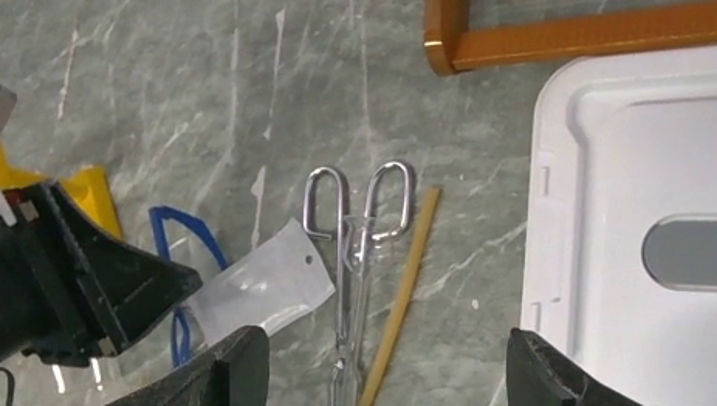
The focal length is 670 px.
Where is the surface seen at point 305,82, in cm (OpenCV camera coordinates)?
(-3.5, -8.1, 46.9)

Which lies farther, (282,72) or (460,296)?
(282,72)

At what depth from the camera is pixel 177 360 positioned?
47.2cm

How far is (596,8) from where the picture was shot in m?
0.374

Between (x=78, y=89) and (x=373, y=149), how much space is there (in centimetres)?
30.0

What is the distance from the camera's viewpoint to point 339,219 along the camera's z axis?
42.7 cm

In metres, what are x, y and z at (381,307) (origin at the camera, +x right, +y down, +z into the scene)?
(0.014, 0.063, 0.403)

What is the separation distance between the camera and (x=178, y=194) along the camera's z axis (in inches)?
19.99

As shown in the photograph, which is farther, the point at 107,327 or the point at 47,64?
the point at 47,64

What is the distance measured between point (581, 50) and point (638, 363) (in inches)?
6.47

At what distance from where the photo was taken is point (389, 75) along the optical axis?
43.7 centimetres

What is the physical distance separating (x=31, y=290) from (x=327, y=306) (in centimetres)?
16.4

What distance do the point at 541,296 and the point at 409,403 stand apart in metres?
0.101

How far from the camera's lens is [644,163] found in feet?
1.079

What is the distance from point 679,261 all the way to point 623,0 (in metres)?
0.150

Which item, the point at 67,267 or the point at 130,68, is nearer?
the point at 67,267

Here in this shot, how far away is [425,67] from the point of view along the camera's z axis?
425 mm

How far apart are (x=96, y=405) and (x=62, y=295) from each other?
18.7cm

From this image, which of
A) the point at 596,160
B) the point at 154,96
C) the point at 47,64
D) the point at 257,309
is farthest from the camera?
the point at 47,64

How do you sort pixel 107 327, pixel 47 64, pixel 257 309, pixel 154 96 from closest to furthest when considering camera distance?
pixel 107 327 < pixel 257 309 < pixel 154 96 < pixel 47 64

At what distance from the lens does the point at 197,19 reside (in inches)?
21.14

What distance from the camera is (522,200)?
374 mm

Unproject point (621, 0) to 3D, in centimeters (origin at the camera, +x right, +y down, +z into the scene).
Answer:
(14.5, -11.1, 36.9)
